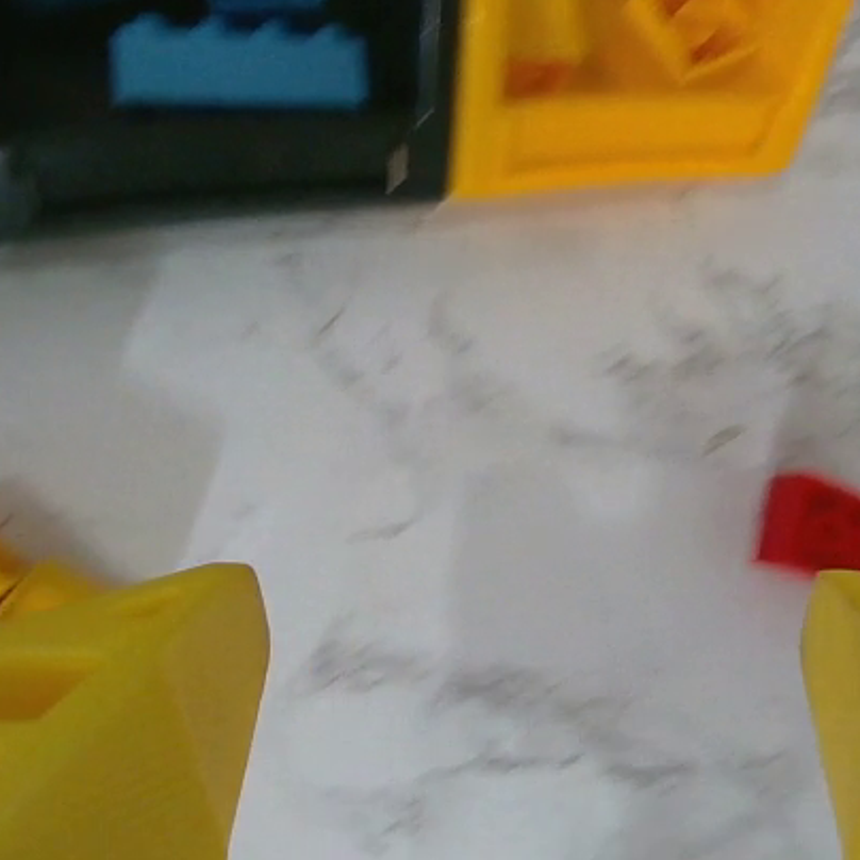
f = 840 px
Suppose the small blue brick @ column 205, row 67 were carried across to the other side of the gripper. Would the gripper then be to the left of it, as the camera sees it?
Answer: yes
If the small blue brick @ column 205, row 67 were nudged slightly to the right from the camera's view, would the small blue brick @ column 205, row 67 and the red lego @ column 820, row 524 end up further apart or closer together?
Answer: closer together
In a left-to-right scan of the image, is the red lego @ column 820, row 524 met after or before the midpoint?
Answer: after
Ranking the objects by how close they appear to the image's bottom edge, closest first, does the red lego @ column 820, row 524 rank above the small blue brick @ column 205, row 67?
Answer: yes
